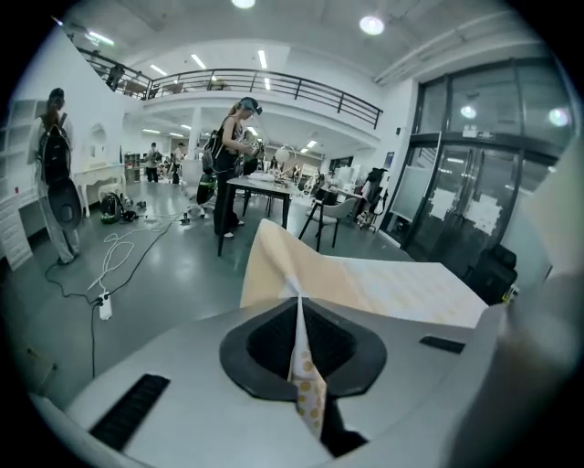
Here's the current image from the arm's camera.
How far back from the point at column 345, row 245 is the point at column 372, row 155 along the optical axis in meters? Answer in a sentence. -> The point at column 372, row 155 sits 1.36 m further back.
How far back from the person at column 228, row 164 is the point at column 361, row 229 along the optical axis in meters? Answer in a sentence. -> The point at column 361, row 229 sits 1.92 m further back.
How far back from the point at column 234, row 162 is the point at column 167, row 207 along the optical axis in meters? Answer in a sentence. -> The point at column 167, row 207 sits 0.68 m further back.
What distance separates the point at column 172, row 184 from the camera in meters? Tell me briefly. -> Approximately 3.48 m.
